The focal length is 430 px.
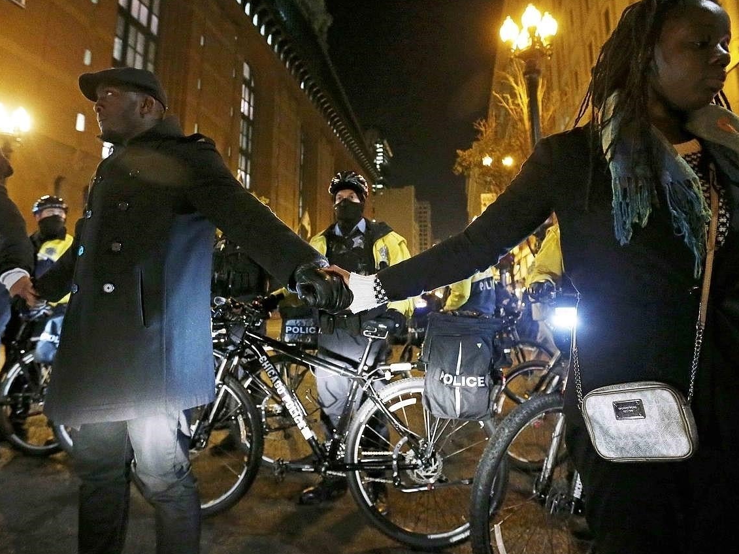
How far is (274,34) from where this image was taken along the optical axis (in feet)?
126

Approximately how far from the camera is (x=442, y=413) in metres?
2.59

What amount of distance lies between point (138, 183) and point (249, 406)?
5.65ft

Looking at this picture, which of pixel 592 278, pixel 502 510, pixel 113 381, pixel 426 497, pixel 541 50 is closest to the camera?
pixel 592 278

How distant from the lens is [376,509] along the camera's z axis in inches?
107

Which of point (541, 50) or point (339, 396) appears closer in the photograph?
point (339, 396)

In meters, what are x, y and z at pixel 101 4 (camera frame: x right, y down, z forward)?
(-10.84, -11.01, 16.76)

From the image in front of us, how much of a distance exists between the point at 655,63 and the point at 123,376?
210cm

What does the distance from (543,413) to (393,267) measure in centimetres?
142

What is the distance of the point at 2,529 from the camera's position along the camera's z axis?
2.61 meters

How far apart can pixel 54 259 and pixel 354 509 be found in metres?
4.35

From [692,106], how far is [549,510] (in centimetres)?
198

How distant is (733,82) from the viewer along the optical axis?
359 inches

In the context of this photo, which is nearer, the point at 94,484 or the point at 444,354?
the point at 94,484

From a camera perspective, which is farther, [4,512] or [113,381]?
[4,512]

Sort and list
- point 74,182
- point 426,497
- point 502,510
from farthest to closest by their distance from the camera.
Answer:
point 74,182
point 426,497
point 502,510

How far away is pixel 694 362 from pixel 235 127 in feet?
102

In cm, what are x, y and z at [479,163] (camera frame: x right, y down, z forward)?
(481, -498, 1905)

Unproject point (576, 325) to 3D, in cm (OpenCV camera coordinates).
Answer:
(63, 15, 134)

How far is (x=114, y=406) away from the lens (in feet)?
5.34

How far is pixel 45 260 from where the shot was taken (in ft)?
15.5

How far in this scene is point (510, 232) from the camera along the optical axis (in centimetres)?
138

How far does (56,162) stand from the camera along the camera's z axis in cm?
1461
